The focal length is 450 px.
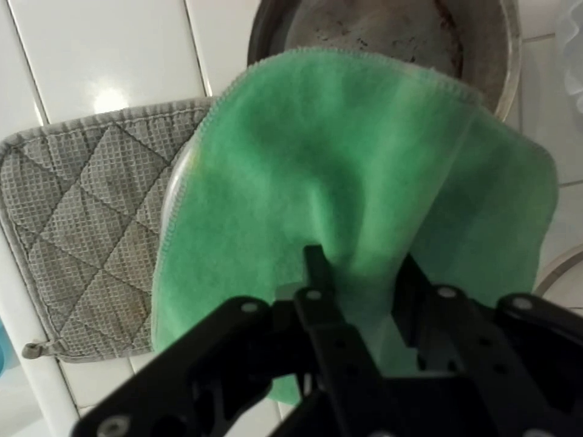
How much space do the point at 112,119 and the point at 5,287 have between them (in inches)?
6.26

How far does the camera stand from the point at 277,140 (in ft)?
0.498

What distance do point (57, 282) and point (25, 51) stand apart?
163mm

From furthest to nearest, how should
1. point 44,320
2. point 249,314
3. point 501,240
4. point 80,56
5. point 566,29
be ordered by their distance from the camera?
point 44,320 > point 566,29 > point 80,56 > point 501,240 > point 249,314

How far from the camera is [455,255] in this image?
0.164 metres

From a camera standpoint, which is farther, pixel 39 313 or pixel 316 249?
pixel 39 313

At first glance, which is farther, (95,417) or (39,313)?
(39,313)

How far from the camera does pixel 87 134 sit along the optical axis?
30.1 cm

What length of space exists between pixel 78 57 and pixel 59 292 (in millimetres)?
170

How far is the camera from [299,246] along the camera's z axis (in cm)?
16.1

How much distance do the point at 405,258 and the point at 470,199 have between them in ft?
0.107

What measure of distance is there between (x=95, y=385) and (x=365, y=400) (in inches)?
14.04

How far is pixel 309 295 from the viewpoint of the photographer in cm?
12.7

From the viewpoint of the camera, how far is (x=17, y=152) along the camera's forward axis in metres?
0.299

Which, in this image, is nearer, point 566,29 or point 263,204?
point 263,204

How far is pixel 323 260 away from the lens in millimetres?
150

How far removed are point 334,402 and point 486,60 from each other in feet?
0.885

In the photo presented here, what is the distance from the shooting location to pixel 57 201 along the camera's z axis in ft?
1.025

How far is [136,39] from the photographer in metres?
0.294

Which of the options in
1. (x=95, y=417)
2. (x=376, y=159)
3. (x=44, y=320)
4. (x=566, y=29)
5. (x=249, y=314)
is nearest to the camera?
(x=95, y=417)

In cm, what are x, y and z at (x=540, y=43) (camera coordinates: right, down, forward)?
(17.3, -12.2, 31.8)

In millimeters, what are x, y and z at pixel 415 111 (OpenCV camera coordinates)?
(37, -32, 136)

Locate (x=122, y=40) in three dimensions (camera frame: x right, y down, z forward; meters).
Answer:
(-0.112, -0.118, 0.294)
